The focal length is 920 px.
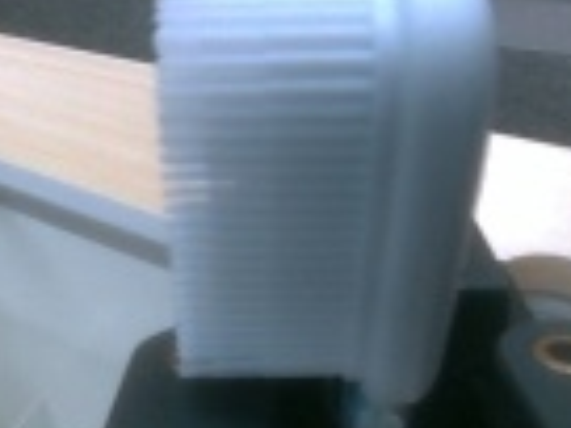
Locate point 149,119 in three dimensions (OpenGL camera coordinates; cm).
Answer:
(-5.7, 4.0, -37.6)

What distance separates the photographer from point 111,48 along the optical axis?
1.65m

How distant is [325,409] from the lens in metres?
0.07

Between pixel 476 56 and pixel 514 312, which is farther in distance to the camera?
pixel 514 312

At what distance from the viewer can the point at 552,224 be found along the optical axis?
32.4 cm

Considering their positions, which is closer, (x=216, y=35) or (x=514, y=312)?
(x=216, y=35)

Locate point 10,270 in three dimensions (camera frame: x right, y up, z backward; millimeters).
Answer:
(-58, -12, -190)

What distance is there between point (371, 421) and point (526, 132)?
144.9cm

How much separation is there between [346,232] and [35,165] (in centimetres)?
31.0

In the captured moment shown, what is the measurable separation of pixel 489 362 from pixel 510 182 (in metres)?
0.28

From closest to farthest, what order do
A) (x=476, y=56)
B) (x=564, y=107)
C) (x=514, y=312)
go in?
(x=476, y=56) < (x=514, y=312) < (x=564, y=107)

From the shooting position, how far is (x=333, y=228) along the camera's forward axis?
63mm

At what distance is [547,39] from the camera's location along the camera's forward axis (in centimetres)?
165.1

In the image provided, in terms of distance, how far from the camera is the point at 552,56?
161.3cm

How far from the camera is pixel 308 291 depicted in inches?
2.61

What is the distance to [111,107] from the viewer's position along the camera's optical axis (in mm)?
384

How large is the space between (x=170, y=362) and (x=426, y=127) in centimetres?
3.1

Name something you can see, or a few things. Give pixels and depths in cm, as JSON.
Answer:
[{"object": "toothbrush", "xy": [346, 174], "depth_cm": 6.0}]
